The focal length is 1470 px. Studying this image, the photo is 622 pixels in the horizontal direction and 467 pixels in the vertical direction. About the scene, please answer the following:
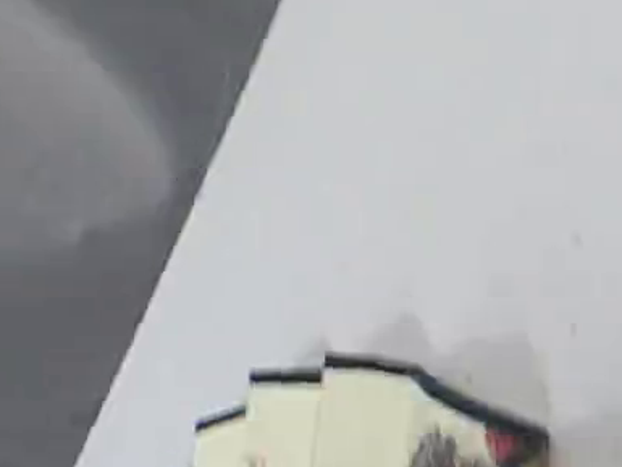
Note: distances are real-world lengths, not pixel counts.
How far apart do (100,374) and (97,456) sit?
3.828 ft

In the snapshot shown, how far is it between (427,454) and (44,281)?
1.364 metres

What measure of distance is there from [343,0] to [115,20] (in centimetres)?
91.4

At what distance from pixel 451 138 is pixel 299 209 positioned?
0.332 feet

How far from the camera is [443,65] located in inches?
14.23

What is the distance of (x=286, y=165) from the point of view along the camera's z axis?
1.515 feet

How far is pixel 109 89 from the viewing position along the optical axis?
1.401 m

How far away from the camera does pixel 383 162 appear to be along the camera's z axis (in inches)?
15.22

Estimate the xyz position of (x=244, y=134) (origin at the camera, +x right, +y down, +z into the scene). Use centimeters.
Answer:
(-2.3, -3.4, 51.0)

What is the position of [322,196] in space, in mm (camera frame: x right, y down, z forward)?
(3, -11, 425)

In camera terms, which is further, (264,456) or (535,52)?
(264,456)

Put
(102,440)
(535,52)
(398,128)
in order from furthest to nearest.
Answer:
(102,440) > (398,128) > (535,52)

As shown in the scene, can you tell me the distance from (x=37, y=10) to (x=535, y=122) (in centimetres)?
106.9

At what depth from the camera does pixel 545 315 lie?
29.2 cm

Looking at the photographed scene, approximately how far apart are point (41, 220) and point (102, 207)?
71mm

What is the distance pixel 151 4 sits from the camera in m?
1.307

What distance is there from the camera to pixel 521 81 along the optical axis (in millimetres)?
320

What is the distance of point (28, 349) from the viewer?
1.733 meters

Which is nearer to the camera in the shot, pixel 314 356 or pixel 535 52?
pixel 535 52

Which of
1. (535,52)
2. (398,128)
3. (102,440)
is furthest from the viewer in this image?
(102,440)

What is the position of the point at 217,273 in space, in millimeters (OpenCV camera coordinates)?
(-32, 14, 511)

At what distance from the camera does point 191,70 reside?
137.4 cm

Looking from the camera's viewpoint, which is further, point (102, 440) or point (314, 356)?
point (102, 440)
